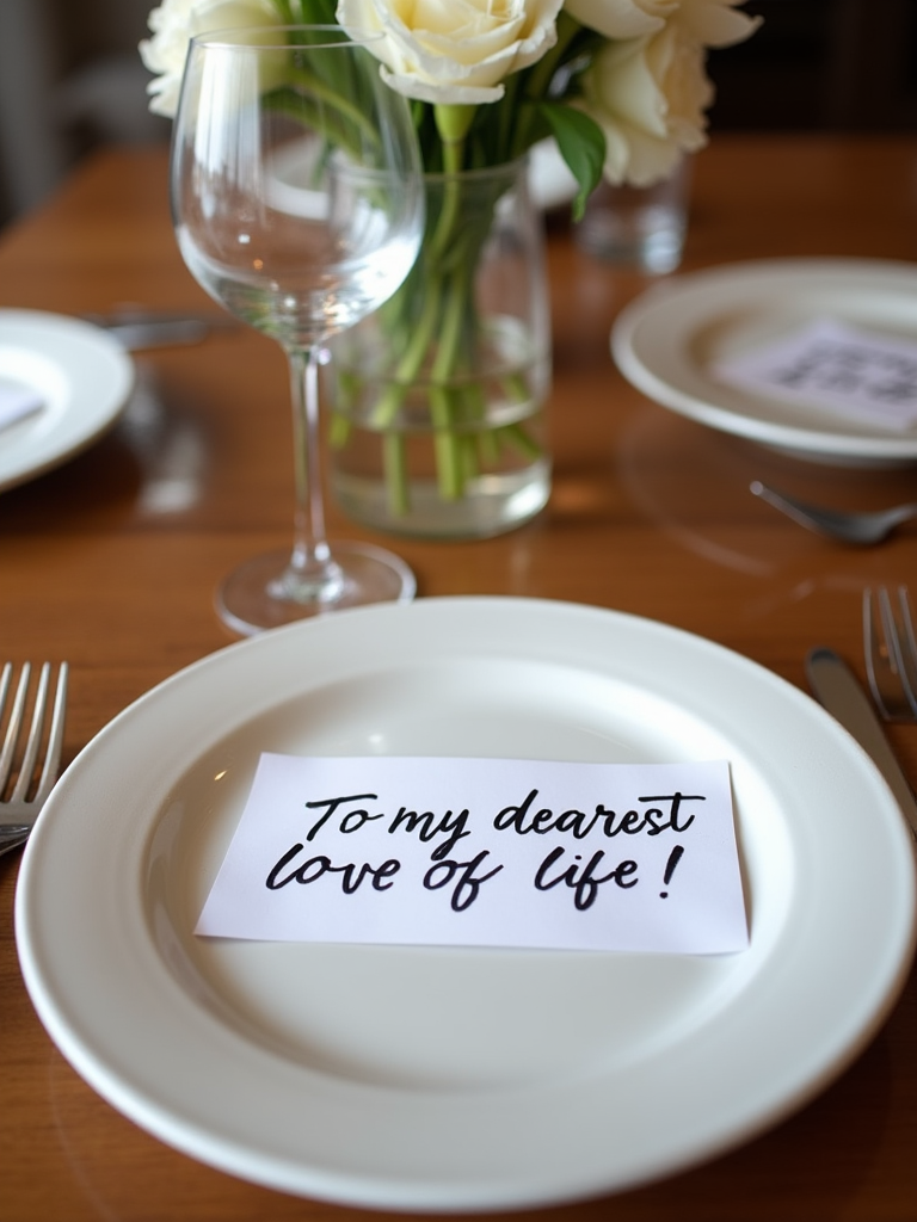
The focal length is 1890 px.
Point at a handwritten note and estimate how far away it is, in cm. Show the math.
Pixel: (485, 857)
Edges: (231, 852), (733, 857)
Size in the image = sqrt((733 - 231)^2 + (857 - 852)^2) = 502 px
True size: about 14.8 cm
Depth = focal length * true size / size in the image = 1890 * 14.8 / 502 = 55.7 cm
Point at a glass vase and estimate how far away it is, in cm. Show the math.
Pixel: (453, 372)
Edges: (416, 535), (497, 167)
Size in the image = sqrt((497 - 416)^2 + (535 - 167)^2) = 377 px
True size: about 14.5 cm
Depth = focal length * true size / size in the image = 1890 * 14.5 / 377 = 72.7 cm
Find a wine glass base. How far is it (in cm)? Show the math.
Pixel: (277, 611)
Edges: (216, 604), (410, 569)
Size in the image = sqrt((410 - 216)^2 + (604 - 569)^2) = 197 px
True size: about 7.2 cm
Depth = focal length * true size / size in the image = 1890 * 7.2 / 197 = 69.1 cm
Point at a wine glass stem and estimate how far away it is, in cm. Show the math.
Pixel: (309, 499)
Edges: (302, 350), (314, 597)
Size in the image = sqrt((314 - 302)^2 + (597 - 350)^2) = 247 px
True size: about 9.0 cm
Depth = focal length * true size / size in the image = 1890 * 9.0 / 247 = 68.9 cm
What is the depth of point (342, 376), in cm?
73.1
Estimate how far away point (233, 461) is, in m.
0.797
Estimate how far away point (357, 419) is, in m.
0.731
